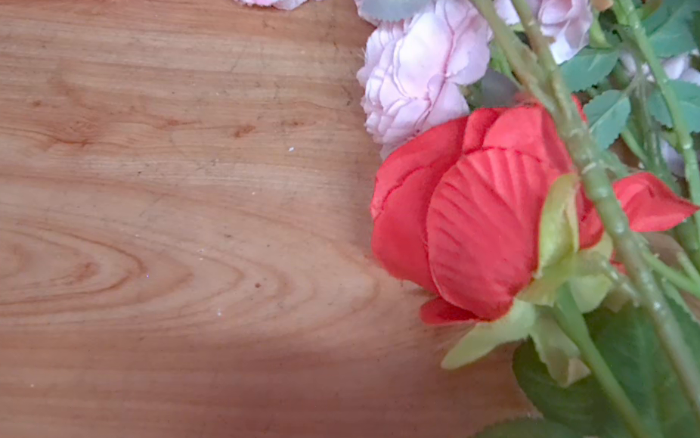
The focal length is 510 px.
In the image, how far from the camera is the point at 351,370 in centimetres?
17.1

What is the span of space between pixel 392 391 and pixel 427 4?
12.0 cm

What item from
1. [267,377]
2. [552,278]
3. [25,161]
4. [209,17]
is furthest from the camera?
[209,17]

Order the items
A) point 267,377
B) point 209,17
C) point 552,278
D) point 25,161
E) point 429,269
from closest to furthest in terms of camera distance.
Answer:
point 552,278 → point 429,269 → point 267,377 → point 25,161 → point 209,17

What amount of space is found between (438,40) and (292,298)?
0.098 m

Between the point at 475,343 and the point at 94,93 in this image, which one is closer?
the point at 475,343

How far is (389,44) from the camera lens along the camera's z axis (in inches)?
6.82

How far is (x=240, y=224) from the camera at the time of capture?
7.94 inches

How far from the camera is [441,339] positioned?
0.570ft

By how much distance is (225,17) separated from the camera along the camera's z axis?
10.37 inches

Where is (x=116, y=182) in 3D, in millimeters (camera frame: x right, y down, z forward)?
(-93, -14, 214)

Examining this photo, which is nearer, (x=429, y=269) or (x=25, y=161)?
(x=429, y=269)

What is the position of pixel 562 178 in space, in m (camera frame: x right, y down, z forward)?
(0.055, -0.010, 0.126)

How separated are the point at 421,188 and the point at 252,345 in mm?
77

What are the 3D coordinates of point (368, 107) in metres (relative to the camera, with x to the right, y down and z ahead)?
(0.008, -0.040, 0.192)

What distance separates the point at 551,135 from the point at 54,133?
0.204 m

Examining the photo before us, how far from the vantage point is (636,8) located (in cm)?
17.4

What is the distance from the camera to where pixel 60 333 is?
183 millimetres

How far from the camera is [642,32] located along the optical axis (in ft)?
0.560

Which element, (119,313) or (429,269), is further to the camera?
(119,313)

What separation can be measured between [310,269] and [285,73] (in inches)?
3.85

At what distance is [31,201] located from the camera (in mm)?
211

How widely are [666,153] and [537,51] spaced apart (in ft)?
0.235
